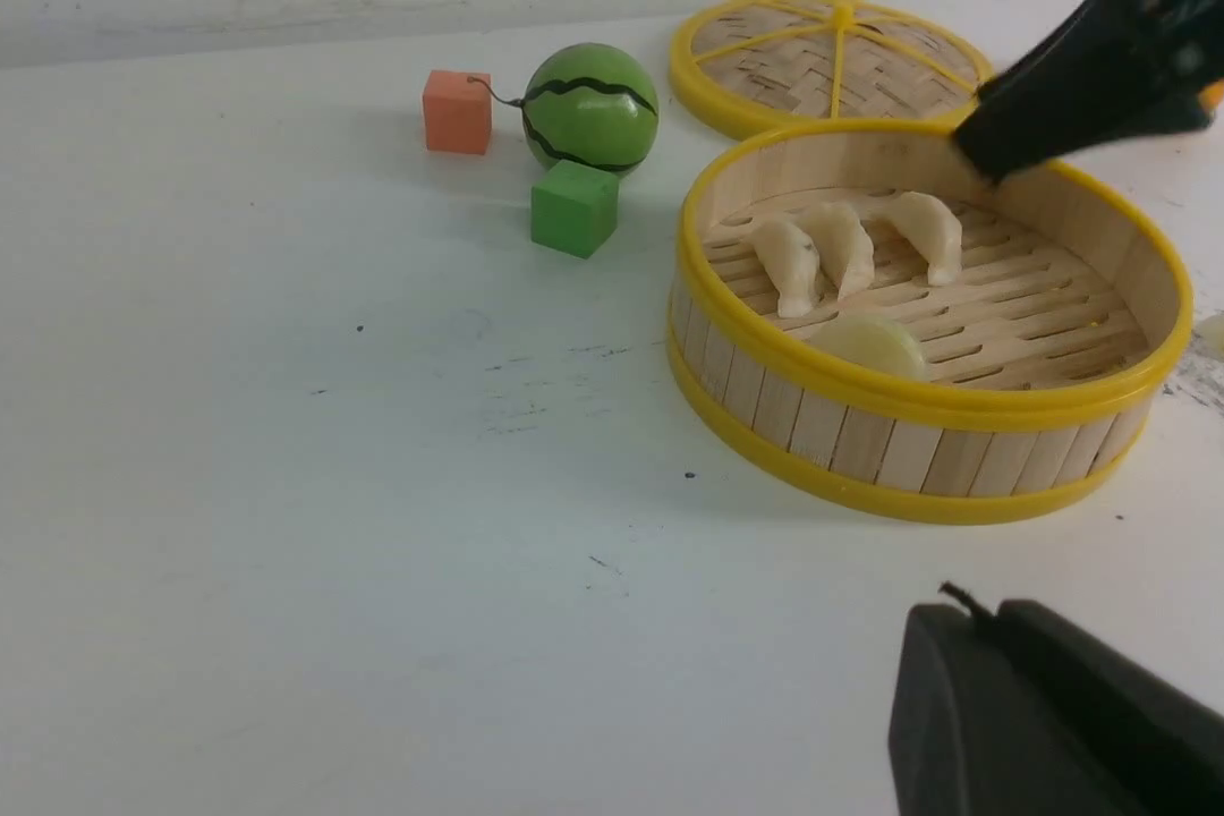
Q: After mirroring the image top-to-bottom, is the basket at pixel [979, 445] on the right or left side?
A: Right
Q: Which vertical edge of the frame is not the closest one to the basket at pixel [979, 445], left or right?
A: Left
